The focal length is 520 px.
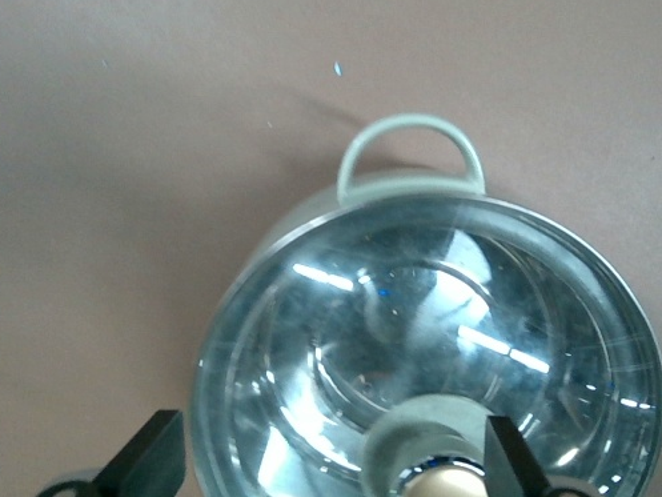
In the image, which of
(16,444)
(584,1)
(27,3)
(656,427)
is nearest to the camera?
(656,427)

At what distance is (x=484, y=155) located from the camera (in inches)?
14.12

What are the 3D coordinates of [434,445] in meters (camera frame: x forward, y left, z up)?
(0.204, -0.042, -0.079)

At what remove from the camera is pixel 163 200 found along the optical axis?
37.8 cm

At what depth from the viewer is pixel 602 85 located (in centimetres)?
34.5

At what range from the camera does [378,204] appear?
0.240m

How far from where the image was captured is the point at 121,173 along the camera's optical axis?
0.376 meters

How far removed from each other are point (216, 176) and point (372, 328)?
0.154 meters

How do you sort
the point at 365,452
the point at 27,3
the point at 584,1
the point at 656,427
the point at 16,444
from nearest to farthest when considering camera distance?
the point at 365,452 < the point at 656,427 < the point at 584,1 < the point at 27,3 < the point at 16,444

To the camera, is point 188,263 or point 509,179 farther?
point 188,263

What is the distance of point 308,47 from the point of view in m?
0.352

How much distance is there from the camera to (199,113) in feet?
1.197

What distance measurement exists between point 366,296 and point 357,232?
0.119 metres

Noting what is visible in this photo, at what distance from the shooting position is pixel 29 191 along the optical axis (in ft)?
1.254

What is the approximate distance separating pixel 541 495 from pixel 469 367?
26.2 centimetres

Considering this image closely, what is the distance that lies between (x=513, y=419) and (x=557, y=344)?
0.207 ft

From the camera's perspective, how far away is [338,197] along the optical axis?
0.257 m

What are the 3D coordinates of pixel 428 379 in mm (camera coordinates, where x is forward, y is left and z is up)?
(369, -70, -94)

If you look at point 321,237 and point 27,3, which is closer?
point 321,237

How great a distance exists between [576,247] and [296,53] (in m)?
0.225

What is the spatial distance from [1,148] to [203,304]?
17.7cm

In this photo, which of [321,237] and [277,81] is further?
[277,81]

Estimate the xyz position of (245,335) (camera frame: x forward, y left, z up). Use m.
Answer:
(0.265, 0.043, -0.044)
